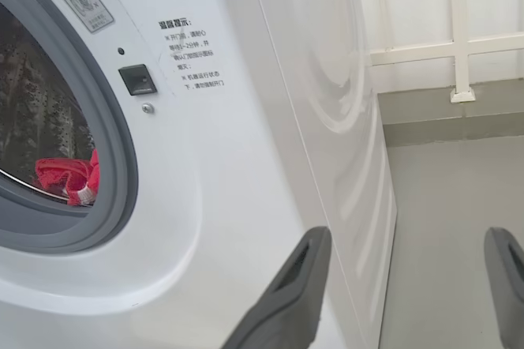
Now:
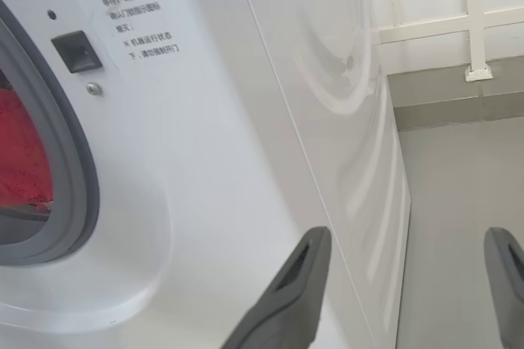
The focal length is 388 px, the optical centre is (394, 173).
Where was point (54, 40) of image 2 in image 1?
[120, 70]
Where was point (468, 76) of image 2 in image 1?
[453, 98]
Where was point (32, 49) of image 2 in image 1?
[100, 75]
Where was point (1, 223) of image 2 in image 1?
[44, 217]
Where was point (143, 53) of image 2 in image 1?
[196, 85]
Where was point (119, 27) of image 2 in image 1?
[180, 65]
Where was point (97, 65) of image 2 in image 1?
[153, 91]
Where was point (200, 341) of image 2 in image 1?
[210, 323]
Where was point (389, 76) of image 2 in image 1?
[379, 95]
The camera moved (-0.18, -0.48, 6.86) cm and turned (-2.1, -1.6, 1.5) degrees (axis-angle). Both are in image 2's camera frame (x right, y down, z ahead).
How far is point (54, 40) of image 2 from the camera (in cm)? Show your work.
Match in image 1: (120, 70)
Lens distortion: too large to triangulate
Depth by eye ≈ 21.3 cm
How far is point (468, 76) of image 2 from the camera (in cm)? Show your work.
Match in image 1: (453, 98)
Lens distortion: small
Corrected for the turn = (453, 98) rotated by (2.1, 1.6, -1.5) degrees = (462, 81)
Shift in x = 462 − 468 = -6 px, too small to triangulate
Depth by eye ≈ 99.3 cm
